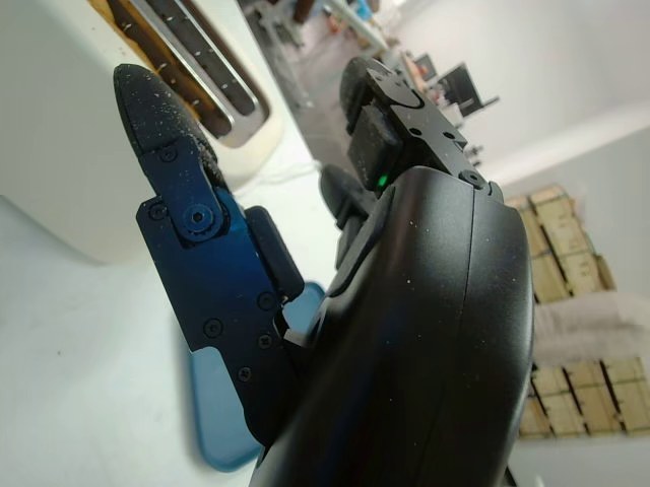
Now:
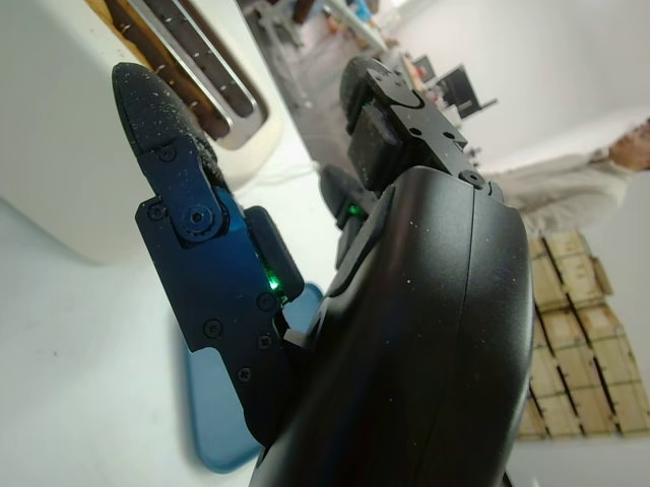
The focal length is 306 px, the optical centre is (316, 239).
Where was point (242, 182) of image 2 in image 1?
[243, 181]
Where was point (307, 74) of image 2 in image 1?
[308, 74]
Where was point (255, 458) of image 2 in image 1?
[256, 457]
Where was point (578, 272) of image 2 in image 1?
[581, 270]
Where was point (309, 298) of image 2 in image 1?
[310, 297]
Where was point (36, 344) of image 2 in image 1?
[39, 343]
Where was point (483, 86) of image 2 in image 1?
[485, 84]
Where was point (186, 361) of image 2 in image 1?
[189, 360]
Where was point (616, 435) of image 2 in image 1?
[622, 434]
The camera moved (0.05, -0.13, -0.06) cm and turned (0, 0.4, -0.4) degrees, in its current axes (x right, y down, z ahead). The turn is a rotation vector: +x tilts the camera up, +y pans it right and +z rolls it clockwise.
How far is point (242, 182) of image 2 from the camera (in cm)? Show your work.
Same point in image 1: (243, 181)
Lens distortion: small
With the camera's turn undone = (243, 181) rotated by (0, -0.4, 0.4) degrees = (241, 180)
Disparity in y = 180 - 182 = -2 px, too small to triangulate
Depth by eye ≈ 18.7 cm
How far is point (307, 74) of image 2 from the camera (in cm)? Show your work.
Same point in image 1: (308, 74)
Lens distortion: small
With the camera's turn undone = (308, 74) rotated by (0, -0.4, 0.4) degrees = (307, 74)
Disparity in x = 307 - 307 = 0 px, too small to triangulate
Depth by eye ≈ 266.8 cm
